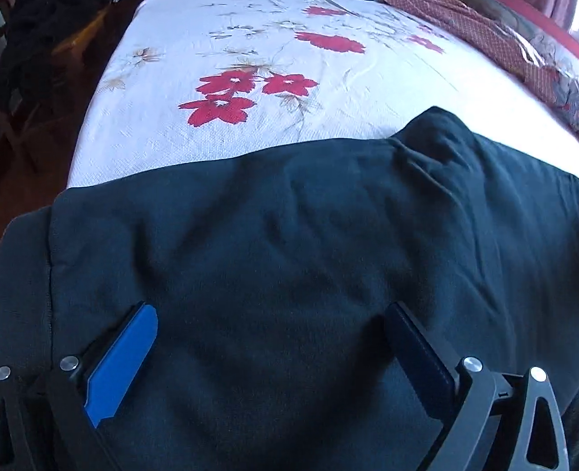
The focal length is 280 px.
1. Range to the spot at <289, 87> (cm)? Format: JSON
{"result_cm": 21.6}
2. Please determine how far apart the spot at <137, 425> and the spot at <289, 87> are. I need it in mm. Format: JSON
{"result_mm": 250}
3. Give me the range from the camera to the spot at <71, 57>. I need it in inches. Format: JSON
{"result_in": 16.7}
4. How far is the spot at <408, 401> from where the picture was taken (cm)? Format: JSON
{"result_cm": 8.8}
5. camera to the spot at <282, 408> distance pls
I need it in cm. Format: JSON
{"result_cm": 8.5}
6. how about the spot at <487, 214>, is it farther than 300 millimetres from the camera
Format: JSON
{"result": false}
